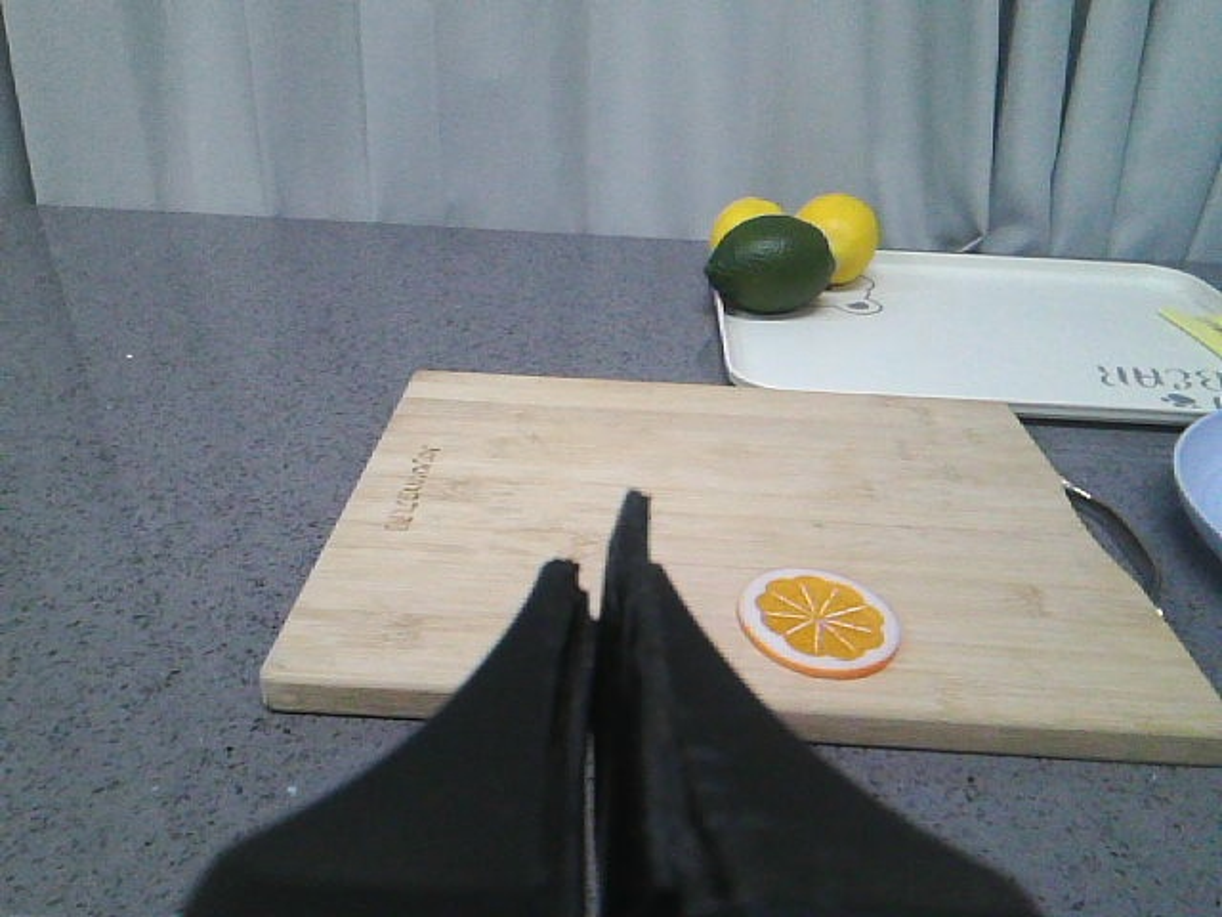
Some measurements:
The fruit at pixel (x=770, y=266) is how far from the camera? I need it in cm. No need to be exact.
Around 62 cm.
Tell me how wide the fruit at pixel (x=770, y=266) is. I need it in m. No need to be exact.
Roughly 0.08 m.
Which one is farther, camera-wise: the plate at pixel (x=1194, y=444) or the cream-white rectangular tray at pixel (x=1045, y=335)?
Farther: the cream-white rectangular tray
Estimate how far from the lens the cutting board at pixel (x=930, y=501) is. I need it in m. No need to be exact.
The cutting board at pixel (x=930, y=501) sits about 0.43 m away.
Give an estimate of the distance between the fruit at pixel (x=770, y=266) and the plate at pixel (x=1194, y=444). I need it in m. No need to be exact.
I get 0.27 m.
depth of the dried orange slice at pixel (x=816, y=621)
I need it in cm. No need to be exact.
Approximately 34 cm.
